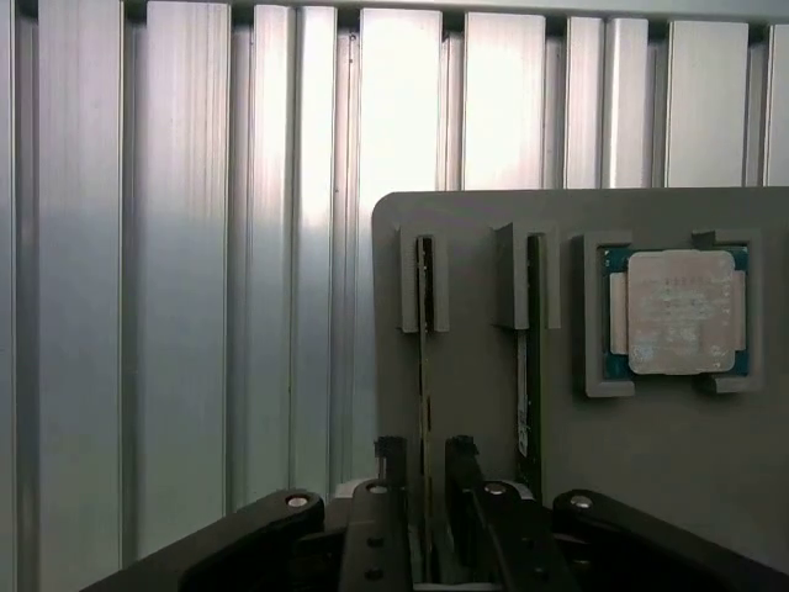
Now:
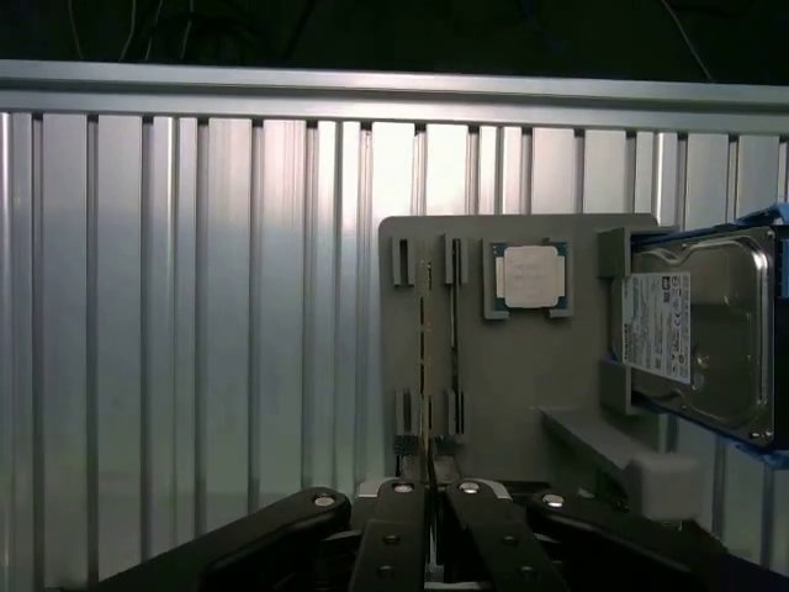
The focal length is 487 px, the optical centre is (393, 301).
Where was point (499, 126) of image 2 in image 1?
[605, 18]
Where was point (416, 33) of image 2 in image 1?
out of view
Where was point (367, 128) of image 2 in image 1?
[352, 26]
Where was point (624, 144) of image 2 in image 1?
out of view
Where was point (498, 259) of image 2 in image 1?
[615, 277]
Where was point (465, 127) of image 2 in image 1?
[539, 20]
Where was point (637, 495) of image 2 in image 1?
out of view
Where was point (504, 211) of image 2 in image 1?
[615, 183]
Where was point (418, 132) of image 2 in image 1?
[448, 33]
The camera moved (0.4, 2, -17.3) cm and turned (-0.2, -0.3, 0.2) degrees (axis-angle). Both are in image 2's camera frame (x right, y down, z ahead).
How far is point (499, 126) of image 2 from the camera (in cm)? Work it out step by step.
In image 1: (605, 18)
Lens distortion: small
Corrected for the turn = (605, 18) rotated by (0.2, 0.3, -0.2) degrees = (607, 14)
Parallax in y = 14 - 126 = -112 px
Pixels from centre = 14 - 301 = -287 px
Depth = (focal length * move down - pixels from centre * move ahead) / parallax = (487 * 2 - (-287) * (-17.3)) / (-112) = (974 - 4965.1) / (-112) = -3991.1 / (-112) = 35.6 cm
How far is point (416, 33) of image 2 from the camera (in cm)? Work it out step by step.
In image 1: out of view, so can't triangulate
Depth by eye: about 113.9 cm
